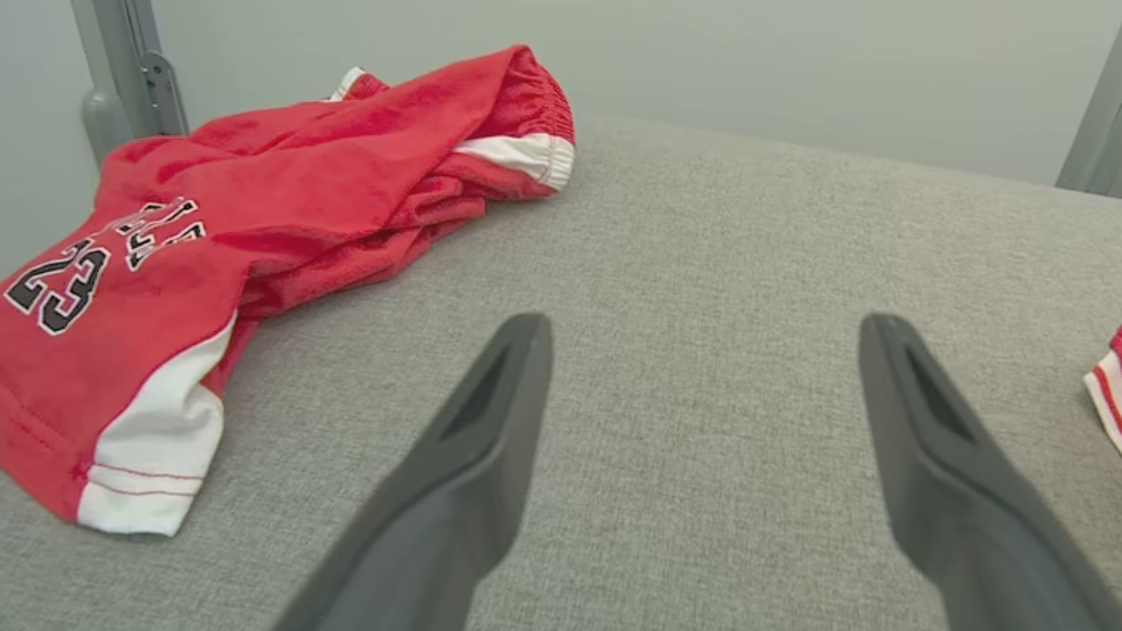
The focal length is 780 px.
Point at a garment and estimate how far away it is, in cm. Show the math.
Location: (264, 212)
Edge pixels: (2, 468), (455, 64)
Size in pixels = sqrt((455 - 2)^2 + (468 - 64)^2) = 607 px
True size ≈ 23.2 cm
Distance = focal length * true size / size in pixels = 780 * 23.2 / 607 = 29.8 cm
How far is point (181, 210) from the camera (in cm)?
26.8
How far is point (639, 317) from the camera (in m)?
0.308
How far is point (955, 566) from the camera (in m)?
0.076
